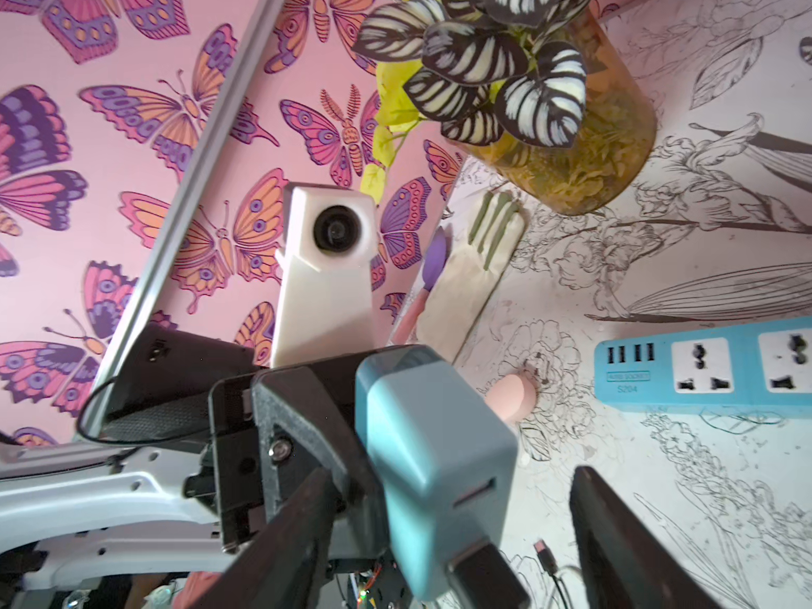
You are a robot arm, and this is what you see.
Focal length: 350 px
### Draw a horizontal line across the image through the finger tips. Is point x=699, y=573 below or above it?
Below.

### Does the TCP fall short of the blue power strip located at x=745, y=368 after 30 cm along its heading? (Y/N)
N.

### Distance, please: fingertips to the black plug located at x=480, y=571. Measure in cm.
1.8

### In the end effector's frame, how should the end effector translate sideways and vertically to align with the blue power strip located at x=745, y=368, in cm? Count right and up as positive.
18.0, -5.0

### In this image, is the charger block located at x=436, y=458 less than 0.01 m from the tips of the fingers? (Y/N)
N.

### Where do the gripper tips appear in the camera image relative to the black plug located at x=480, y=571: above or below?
Above.

